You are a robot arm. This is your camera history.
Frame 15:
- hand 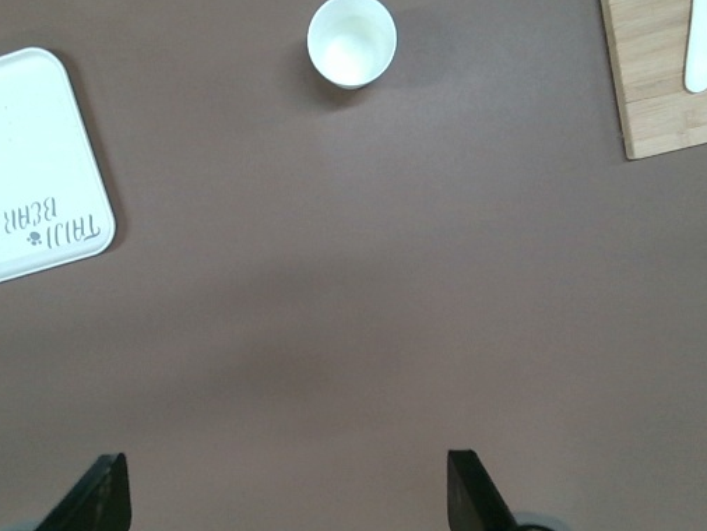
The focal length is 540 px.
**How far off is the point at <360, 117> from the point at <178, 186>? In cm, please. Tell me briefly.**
Around 20.4 centimetres.

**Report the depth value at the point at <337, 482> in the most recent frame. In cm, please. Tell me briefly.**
Maybe 61.1 centimetres.

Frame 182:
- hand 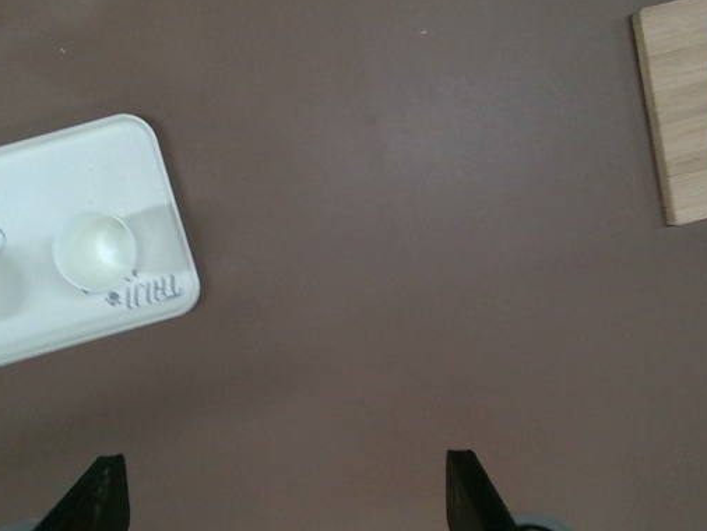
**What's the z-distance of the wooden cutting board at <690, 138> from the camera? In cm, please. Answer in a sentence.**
Its depth is about 61.1 centimetres.

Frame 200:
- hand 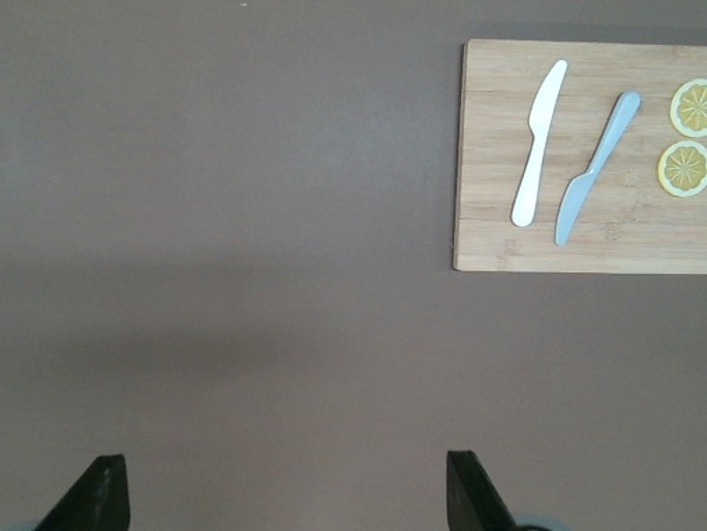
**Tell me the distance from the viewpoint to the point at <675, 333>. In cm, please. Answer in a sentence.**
That's 62.8 centimetres.

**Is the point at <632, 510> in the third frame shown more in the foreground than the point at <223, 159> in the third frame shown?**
No.

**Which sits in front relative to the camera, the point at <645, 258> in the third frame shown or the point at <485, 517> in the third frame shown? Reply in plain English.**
The point at <485, 517> in the third frame shown, by the look of it.

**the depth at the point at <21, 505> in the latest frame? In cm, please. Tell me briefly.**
Depth: 58.9 centimetres.

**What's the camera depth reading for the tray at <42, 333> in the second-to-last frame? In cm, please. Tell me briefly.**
Looks like 57.0 centimetres.

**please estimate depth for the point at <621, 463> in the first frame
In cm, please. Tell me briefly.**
Depth: 60.7 centimetres.

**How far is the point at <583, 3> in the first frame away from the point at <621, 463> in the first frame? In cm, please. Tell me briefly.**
Close to 48.3 centimetres.

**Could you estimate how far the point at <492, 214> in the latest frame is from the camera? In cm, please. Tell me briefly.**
About 57.9 centimetres.

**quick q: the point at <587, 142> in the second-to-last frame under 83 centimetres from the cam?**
Yes.

